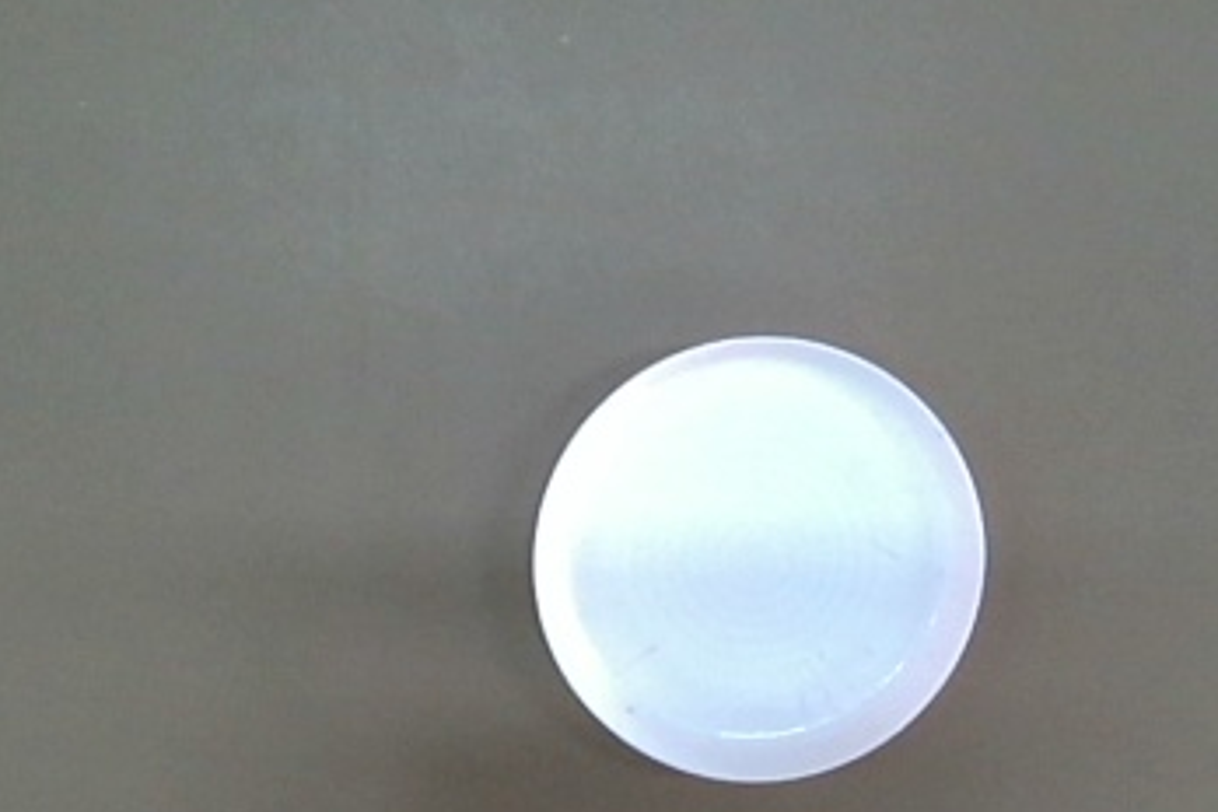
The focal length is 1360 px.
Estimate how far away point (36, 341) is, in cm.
55.1
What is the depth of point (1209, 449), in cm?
56.9
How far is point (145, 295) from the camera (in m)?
0.549
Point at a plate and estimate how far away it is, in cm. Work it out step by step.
Location: (761, 551)
Edges: (599, 718), (918, 399)
Size in the image = sqrt((918 - 599)**2 + (718 - 399)**2) = 451 px
Physical size ~ 18.5 cm
Depth = focal length * physical size / size in the image = 1360 * 18.5 / 451 = 55.8 cm
